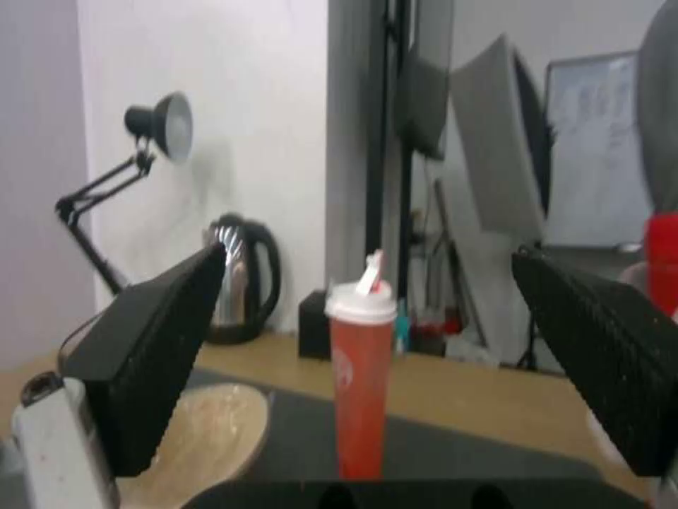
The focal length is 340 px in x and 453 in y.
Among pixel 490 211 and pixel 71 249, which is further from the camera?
pixel 490 211

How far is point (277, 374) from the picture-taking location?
712 millimetres

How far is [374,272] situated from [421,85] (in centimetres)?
46.8

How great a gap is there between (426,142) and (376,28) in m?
0.265

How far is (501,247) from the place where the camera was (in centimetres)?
288.6

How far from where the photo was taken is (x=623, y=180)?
7.110 feet

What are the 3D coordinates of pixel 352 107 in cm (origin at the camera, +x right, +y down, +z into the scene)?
(3.4, -30.7, 96.2)

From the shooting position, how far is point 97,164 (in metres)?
1.122

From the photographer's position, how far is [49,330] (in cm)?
110.0

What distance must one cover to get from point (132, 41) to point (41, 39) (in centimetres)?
24.2

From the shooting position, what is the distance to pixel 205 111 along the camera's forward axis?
963 mm

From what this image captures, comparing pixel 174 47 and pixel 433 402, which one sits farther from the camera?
pixel 174 47

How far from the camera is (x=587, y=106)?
2182 mm

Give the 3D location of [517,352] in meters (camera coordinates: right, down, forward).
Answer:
(1.523, 0.640, 2.922)

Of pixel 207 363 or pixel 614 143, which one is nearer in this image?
pixel 207 363

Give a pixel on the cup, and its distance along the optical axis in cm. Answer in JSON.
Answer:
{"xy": [361, 381], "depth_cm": 40.3}

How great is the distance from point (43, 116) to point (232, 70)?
600 mm

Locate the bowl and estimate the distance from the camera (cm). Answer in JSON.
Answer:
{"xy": [212, 438], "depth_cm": 45.9}

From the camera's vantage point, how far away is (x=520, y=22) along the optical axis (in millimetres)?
2586
